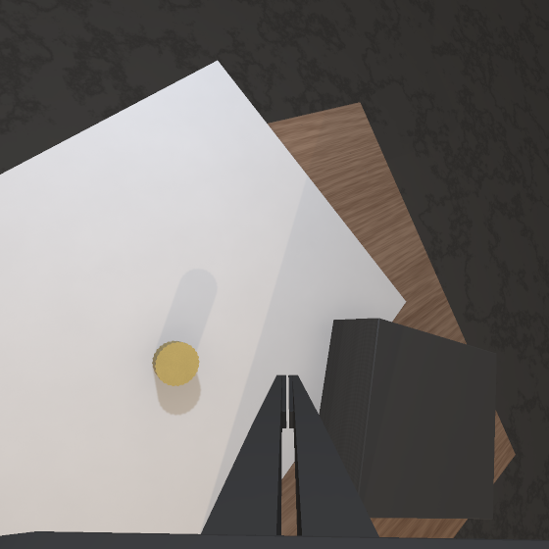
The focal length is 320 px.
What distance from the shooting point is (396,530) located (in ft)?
1.112

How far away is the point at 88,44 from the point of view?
2.885ft

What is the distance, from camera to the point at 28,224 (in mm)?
243

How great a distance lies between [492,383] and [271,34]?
1.285 metres

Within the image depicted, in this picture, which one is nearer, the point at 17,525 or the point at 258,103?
the point at 17,525

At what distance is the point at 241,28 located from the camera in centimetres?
109.8

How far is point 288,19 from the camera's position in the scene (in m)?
1.193

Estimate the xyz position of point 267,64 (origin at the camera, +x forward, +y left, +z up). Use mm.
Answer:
(1120, 26, 730)

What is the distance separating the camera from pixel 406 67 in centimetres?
143.7

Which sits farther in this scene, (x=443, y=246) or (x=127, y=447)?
(x=443, y=246)

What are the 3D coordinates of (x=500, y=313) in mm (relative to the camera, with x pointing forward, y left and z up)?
(1450, -1016, -174)

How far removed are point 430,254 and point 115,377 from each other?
4.339 ft

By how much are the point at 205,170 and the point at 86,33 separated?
0.916 meters

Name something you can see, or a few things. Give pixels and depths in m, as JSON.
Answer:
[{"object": "box", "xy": [412, 420], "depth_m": 0.279}, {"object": "cap", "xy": [175, 363], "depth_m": 0.245}]

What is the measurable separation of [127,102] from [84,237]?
826 mm

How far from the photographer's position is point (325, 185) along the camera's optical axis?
14.56 inches

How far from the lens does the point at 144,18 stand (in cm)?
95.8
